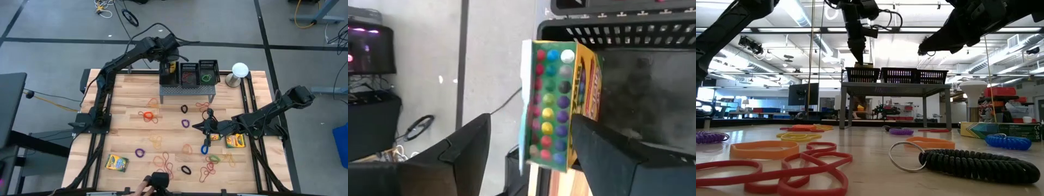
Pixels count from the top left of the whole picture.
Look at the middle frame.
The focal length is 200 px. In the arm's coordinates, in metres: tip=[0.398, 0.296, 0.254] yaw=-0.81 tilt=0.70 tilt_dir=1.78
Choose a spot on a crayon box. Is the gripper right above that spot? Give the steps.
Crayon box: at (558, 104)
Where the gripper would land: (536, 123)
Offset right in the image ≈ 0.012 m
Offset up in the image ≈ 0.011 m
Image right, in the arm's axes = (cos(yaw), sin(yaw)) = (cos(-0.81), sin(-0.81)) = (0.689, -0.724)
Image up, in the arm's axes = (-sin(yaw), cos(yaw)) = (0.724, 0.689)
Move = offset right · image right + offset up · image up = 0.012 · (0.689, -0.724) + 0.011 · (0.724, 0.689) = (0.016, -0.001) m
New position = tip + move = (0.398, 0.296) + (0.016, -0.001) = (0.414, 0.295) m
Length of the move = √(0.016² + (-0.001)²) = 0.016 m
Lined up (within 0.02 m)? 0.016 < 0.02, so yes
